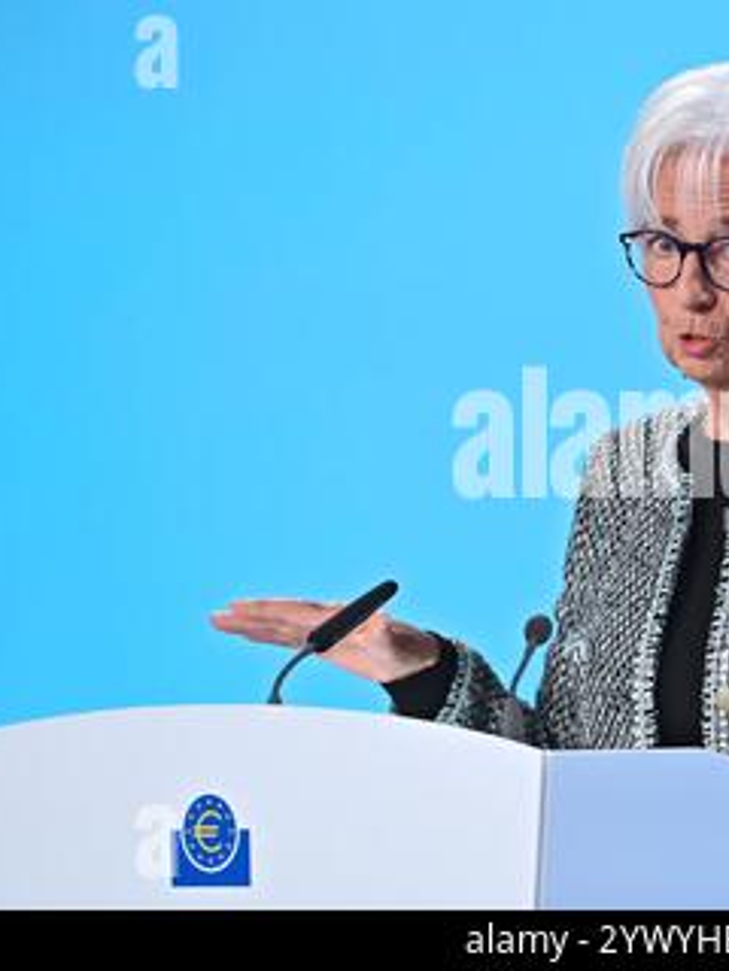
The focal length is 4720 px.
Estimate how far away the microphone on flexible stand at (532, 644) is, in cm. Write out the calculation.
Edges: (551, 618), (507, 689)
Actual size across the view ~ 7.6 cm
Size in pixels = sqrt((551 - 507)**2 + (689 - 618)**2) = 84 px
Depth = focal length * actual size / size in pixels = 4720 * 7.6 / 84 = 427.0 cm
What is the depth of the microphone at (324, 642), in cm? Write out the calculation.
Edges: (266, 701), (395, 580)
Actual size across the view ~ 15.2 cm
Size in pixels = sqrt((395 - 266)**2 + (701 - 580)**2) = 177 px
Depth = focal length * actual size / size in pixels = 4720 * 15.2 / 177 = 405.3 cm
